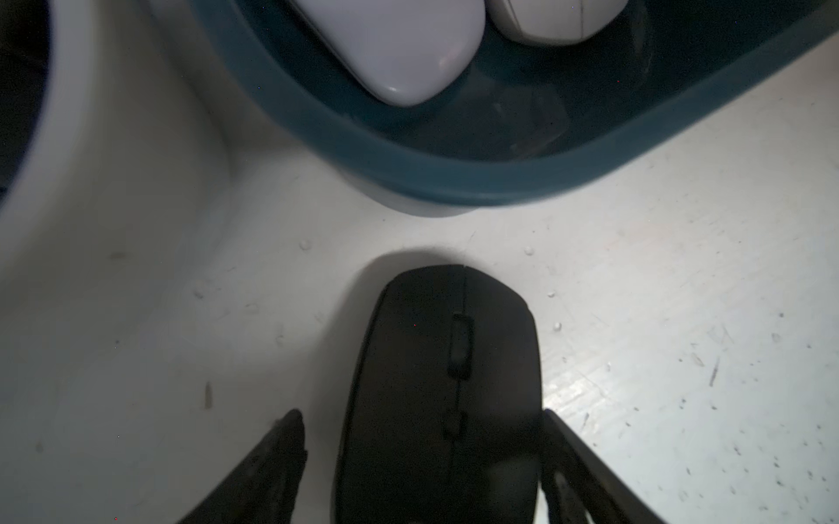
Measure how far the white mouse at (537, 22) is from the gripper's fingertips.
~13.4 centimetres.
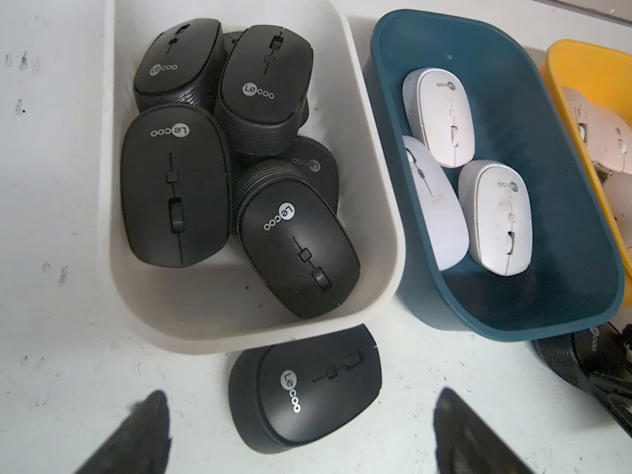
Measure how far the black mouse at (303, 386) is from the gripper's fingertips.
~10.4 centimetres.
